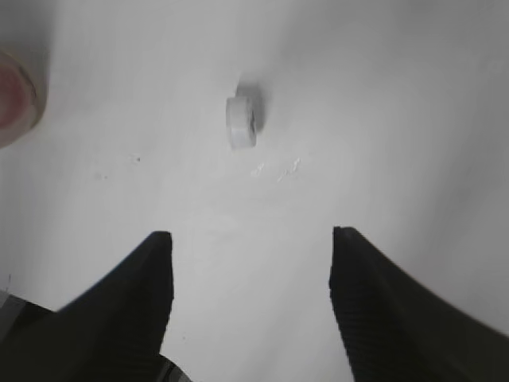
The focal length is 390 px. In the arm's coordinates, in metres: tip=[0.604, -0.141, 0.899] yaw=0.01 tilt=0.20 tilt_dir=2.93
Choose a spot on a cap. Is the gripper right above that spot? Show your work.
Cap: pixel (241, 123)
Where the gripper would land: (288, 143)
Gap right in the picture: about -0.024 m
Gap up in the picture: about 0.017 m
Picture right, in the arm's axes = (cos(yaw), sin(yaw)) = (cos(0.01), sin(0.01)) = (1.000, 0.010)
Picture up, in the arm's axes = (-sin(yaw), cos(yaw)) = (-0.010, 1.000)
Move = gap right * picture right + gap up * picture up = -0.024 * (1.000, 0.010) + 0.017 * (-0.010, 1.000) = (-0.024, 0.017) m
Target = tip + move = (0.604, -0.141) + (-0.024, 0.017) = (0.580, -0.124) m
Distance to move = sqrt((-0.024)^2 + 0.017^2) = 0.029 m
Lined up (within 0.02 m)? 0.029 >= 0.02, so no
